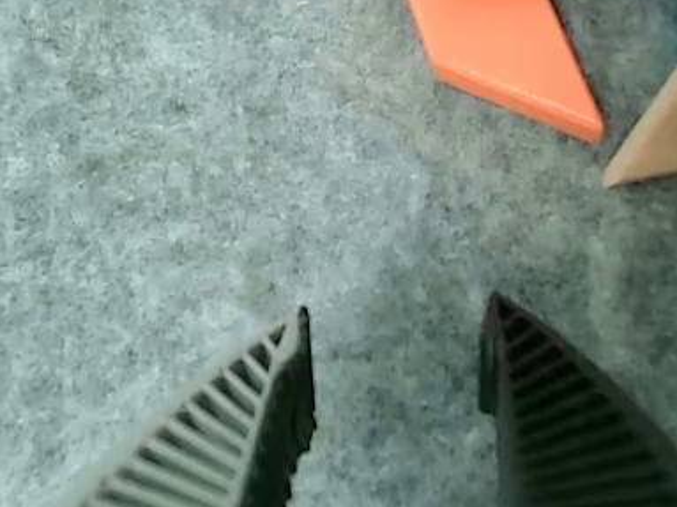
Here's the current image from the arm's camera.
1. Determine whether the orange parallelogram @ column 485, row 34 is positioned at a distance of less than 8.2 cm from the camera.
no
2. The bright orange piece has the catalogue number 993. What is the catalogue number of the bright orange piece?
Catalogue number 993
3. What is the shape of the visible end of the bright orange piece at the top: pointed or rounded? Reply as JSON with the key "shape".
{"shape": "pointed"}
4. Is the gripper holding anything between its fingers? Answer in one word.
No
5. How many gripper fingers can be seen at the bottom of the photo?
There are two gripper fingers.
